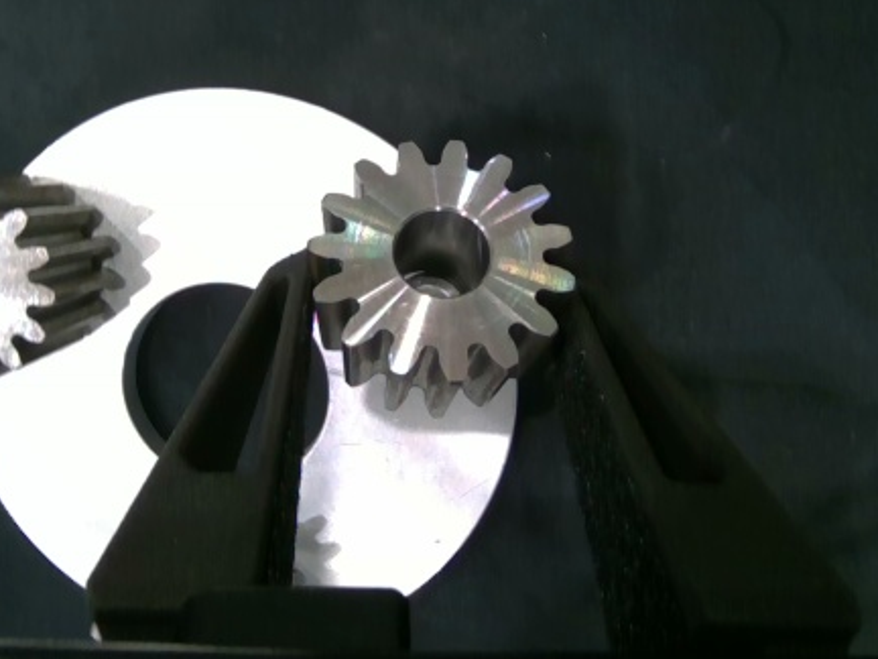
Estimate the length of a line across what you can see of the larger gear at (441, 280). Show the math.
True size ≈ 4.0 cm
Endpoints: (351, 195), (527, 361)
Apparent size = √((527 - 351)² + (361 - 195)²) = 242 px
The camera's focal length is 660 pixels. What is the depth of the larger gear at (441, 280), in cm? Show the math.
Depth = focal length · true size / apparent size = 660 · 4.0 / 242 = 10.9 cm
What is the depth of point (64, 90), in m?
0.155
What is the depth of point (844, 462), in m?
0.157
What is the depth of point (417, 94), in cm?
14.9
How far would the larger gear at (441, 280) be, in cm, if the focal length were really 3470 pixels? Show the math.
Depth = focal length · true size / apparent size = 3470 · 4.0 / 242 = 57.4 cm
